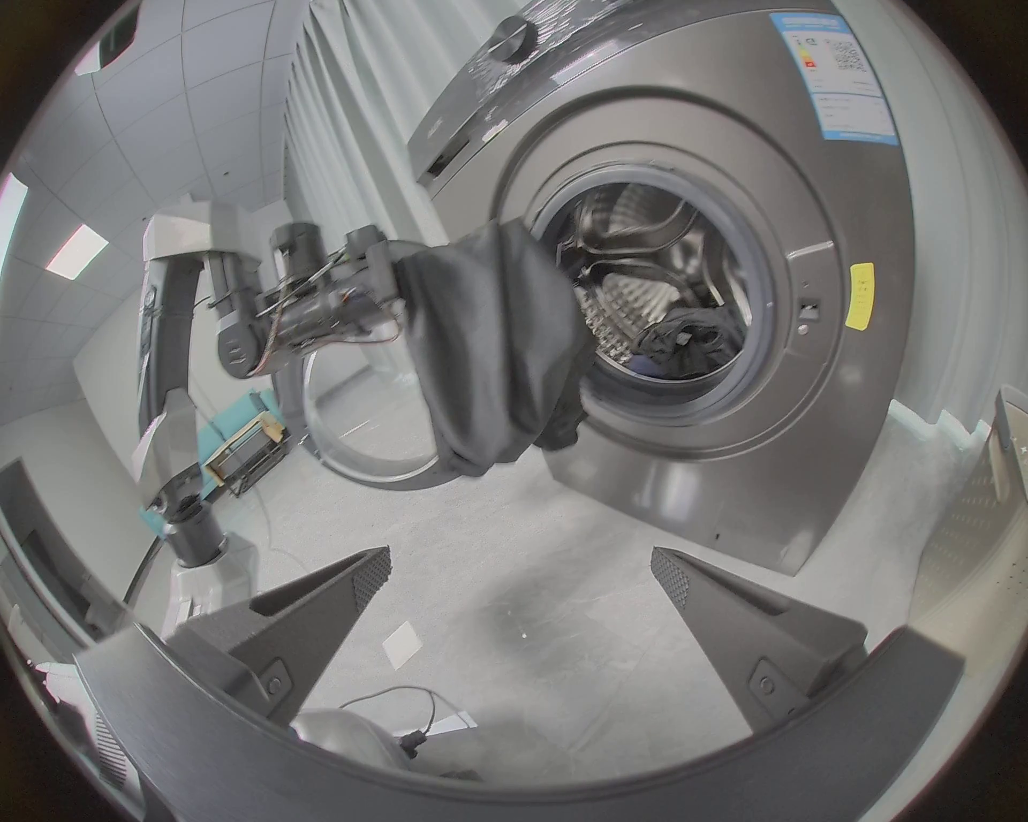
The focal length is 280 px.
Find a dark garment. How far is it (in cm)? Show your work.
Position in the image: (501, 343)
Endpoints: (415, 367), (584, 321)
Span in the image = √((584 − 415)² + (367 − 321)²) = 175 px
True span ≈ 14.5 cm
Depth = focal length × true span / span in the image = 280 × 14.5 / 175 = 23.2 cm
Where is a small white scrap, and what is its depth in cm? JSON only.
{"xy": [405, 643], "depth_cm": 50.4}
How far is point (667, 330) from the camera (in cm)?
44.0
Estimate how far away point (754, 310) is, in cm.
20.5
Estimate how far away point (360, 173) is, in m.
1.054
